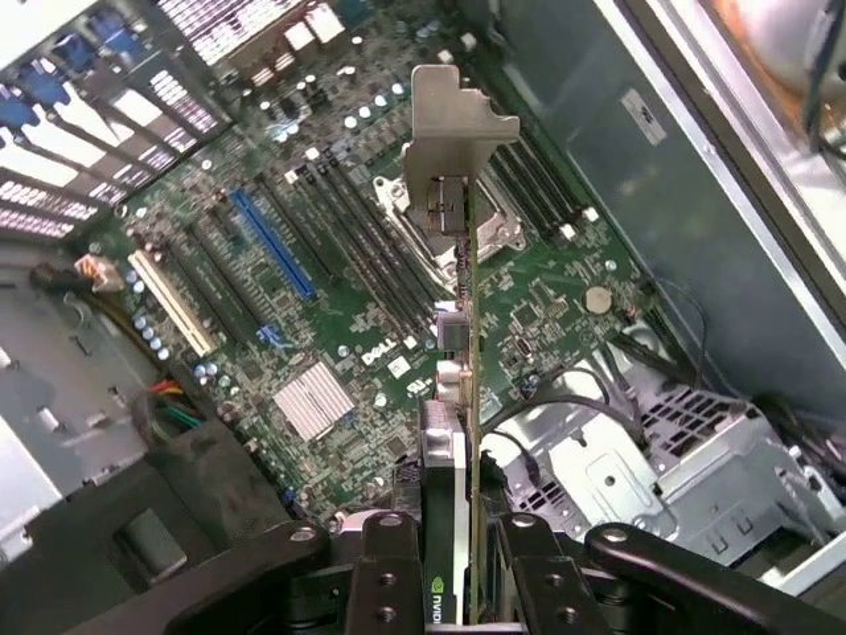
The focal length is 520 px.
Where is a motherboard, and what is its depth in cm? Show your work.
Position in the image: (286, 277)
Edge pixels: (189, 376), (543, 132)
Size in pixels = sqrt((543 - 189)^2 + (376 - 132)^2) = 430 px
Physical size: about 30.9 cm
Distance = focal length * physical size / size in pixels = 520 * 30.9 / 430 = 37.4 cm
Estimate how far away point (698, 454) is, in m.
0.307
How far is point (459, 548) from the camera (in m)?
0.133
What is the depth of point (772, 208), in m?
0.233
